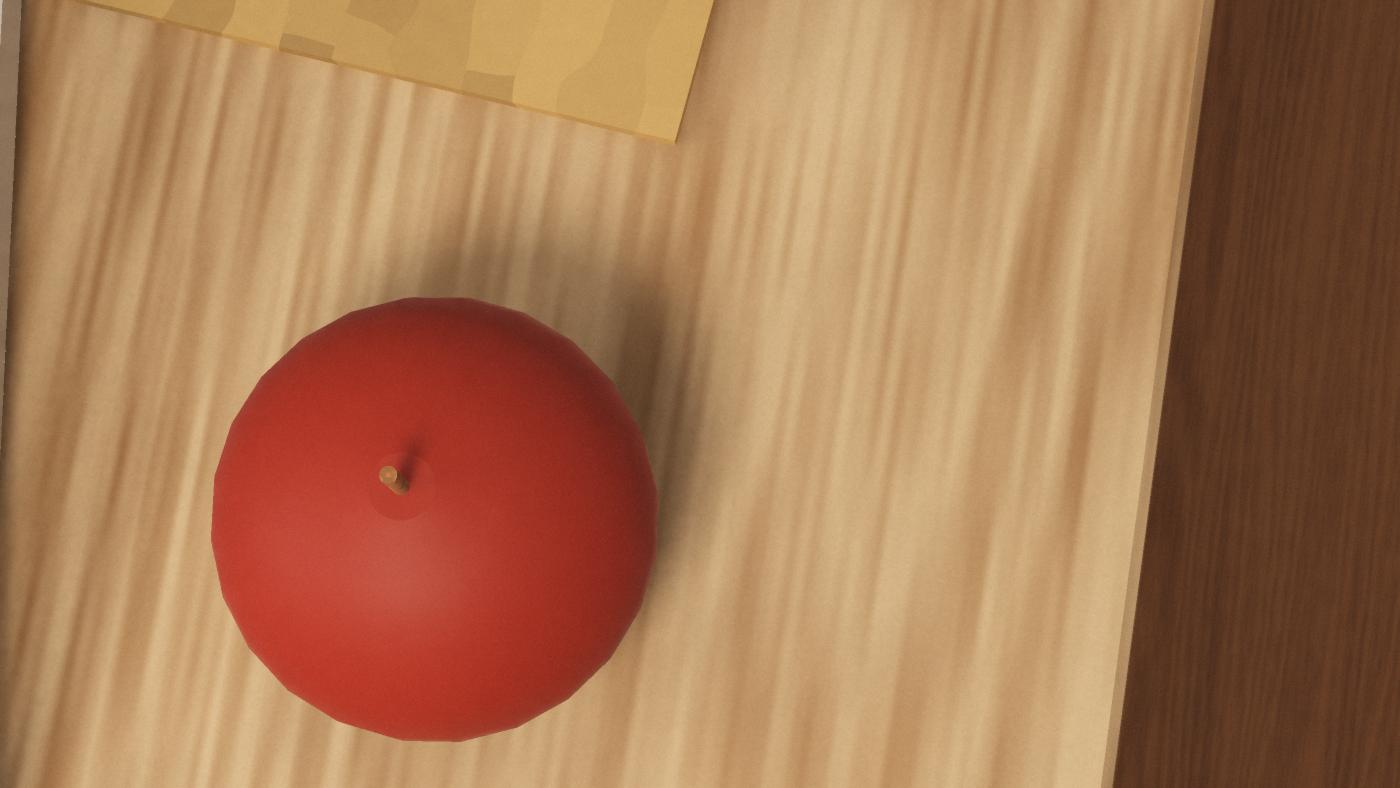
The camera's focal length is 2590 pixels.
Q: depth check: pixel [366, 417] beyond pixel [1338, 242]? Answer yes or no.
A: no
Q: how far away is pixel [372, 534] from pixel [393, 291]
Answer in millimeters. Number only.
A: 80
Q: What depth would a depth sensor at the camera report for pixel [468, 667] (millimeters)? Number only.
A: 368
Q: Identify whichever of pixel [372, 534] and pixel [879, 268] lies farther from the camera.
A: pixel [879, 268]
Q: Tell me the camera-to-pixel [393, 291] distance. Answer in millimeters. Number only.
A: 433
